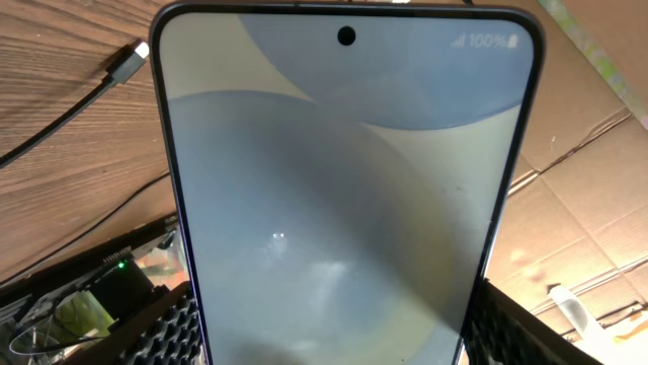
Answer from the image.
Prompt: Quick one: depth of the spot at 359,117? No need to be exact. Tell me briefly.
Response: The spot at 359,117 sits 65 mm from the camera.

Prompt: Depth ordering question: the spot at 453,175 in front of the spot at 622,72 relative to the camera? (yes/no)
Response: Yes.

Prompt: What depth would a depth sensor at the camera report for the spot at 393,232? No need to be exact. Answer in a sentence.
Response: The spot at 393,232 has a depth from the camera of 76 mm.

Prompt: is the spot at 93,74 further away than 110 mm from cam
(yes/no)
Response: Yes.

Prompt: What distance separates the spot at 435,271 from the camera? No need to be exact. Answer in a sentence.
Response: The spot at 435,271 has a depth from the camera of 80 mm.

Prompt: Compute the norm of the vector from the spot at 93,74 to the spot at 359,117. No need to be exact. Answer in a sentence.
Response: The direct distance between the spot at 93,74 and the spot at 359,117 works out to 191 mm.

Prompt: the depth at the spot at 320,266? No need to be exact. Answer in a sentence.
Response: The spot at 320,266 appears at a camera distance of 81 mm.

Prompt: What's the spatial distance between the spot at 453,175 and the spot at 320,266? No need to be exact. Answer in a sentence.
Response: The 3D distance between the spot at 453,175 and the spot at 320,266 comes to 37 mm.

